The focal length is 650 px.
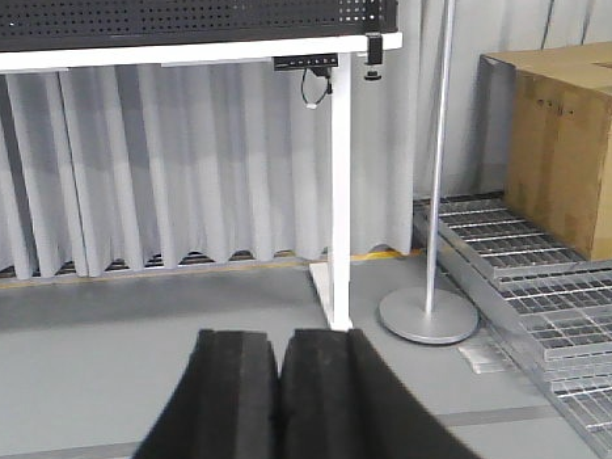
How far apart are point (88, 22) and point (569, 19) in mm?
1648

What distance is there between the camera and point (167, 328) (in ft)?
6.073

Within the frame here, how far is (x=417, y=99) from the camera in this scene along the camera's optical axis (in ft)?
6.829

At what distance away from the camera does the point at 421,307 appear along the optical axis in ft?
6.195

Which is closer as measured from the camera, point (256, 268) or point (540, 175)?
point (540, 175)

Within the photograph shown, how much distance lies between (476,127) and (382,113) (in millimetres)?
430

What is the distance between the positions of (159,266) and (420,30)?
44.37 inches

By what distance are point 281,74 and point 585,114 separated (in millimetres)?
850

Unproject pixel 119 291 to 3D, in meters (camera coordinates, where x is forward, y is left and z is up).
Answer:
(2.047, 0.593, -0.199)

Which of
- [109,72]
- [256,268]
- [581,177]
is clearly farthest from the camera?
[256,268]

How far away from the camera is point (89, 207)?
78.86 inches

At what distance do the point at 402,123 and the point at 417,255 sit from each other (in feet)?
1.574

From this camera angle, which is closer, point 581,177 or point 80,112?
point 581,177

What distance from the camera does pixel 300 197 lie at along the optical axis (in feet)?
6.939

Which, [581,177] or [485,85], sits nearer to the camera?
[581,177]

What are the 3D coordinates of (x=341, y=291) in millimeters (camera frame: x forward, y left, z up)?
(1782, -96, -171)

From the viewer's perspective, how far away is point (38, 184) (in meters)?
1.961

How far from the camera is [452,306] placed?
1.886 metres

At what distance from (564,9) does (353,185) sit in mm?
902

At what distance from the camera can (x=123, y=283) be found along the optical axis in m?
2.090

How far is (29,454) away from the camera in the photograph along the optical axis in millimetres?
1405

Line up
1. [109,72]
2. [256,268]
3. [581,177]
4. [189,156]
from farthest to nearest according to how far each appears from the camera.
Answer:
1. [256,268]
2. [189,156]
3. [109,72]
4. [581,177]

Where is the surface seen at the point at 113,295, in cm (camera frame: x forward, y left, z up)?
(202.2, 60.6, -20.8)
